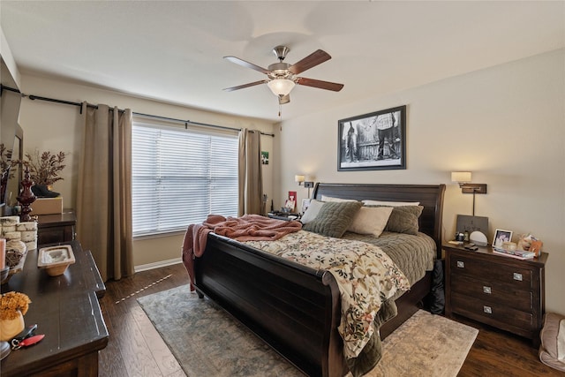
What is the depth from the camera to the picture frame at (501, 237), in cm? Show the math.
Edges: (493, 237), (512, 237)
Real span across the line of sight ≈ 18.4 cm
Apparent span = 512 - 493 = 19 px
Focal length ≈ 250 px
Depth = focal length · real span / apparent span = 250 · 18.4 / 19 = 242.1 cm
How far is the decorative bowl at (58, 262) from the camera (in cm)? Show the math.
Edges: (37, 260), (75, 260)
Real span across the line of sight ≈ 21.0 cm
Apparent span = 75 - 37 = 38 px
Depth = focal length · real span / apparent span = 250 · 21.0 / 38 = 138.2 cm
